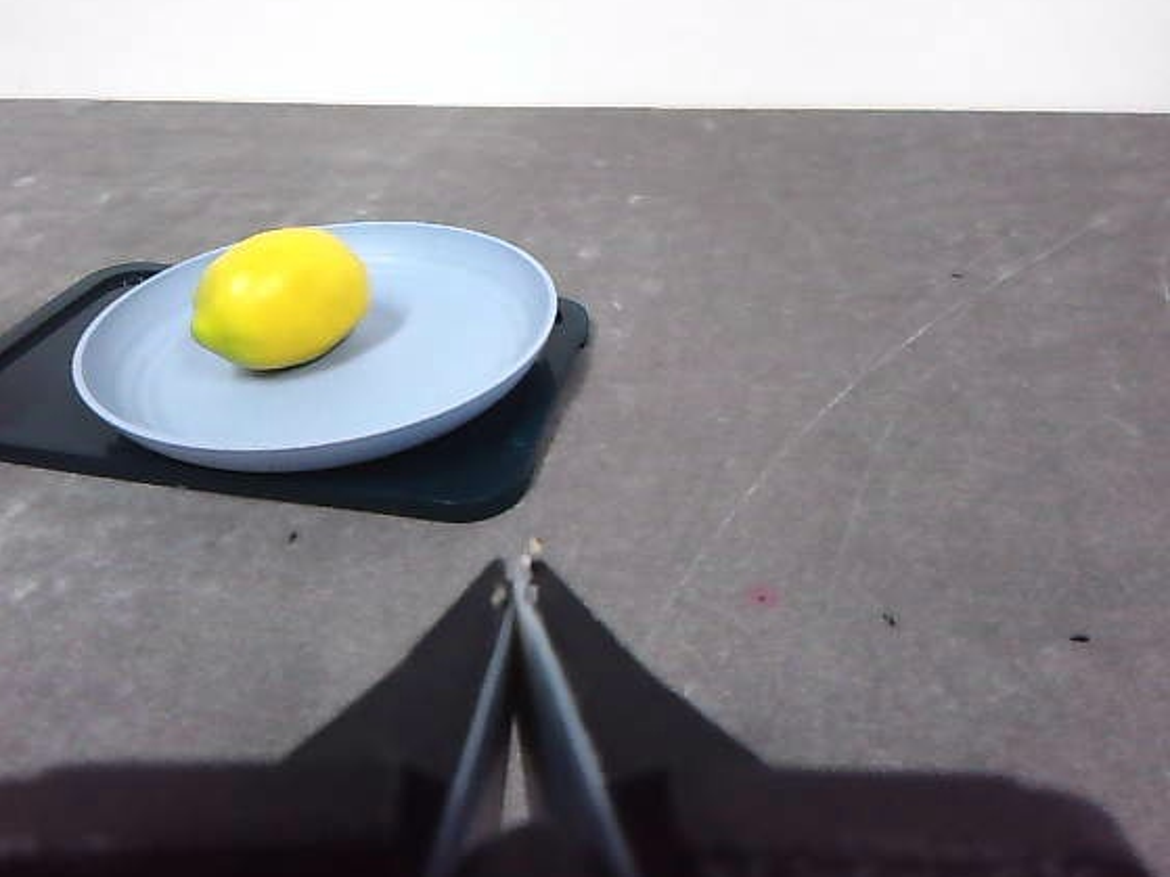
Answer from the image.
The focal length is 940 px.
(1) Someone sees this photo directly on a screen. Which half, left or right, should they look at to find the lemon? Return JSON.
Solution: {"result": "left"}
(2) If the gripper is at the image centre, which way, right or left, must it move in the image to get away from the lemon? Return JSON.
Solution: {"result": "right"}
